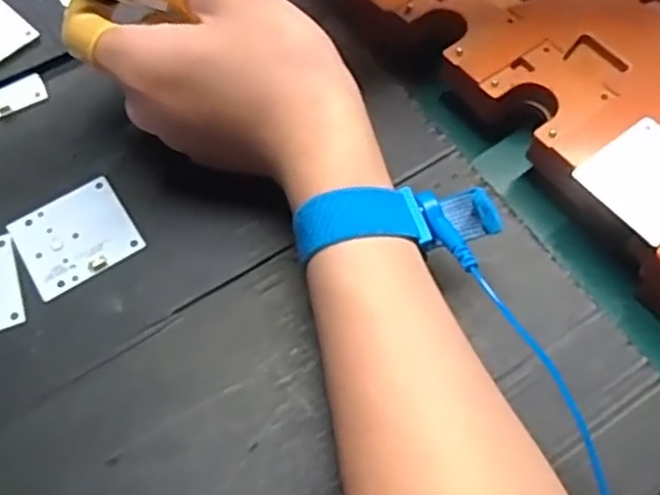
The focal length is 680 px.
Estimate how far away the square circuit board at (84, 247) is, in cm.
29.9
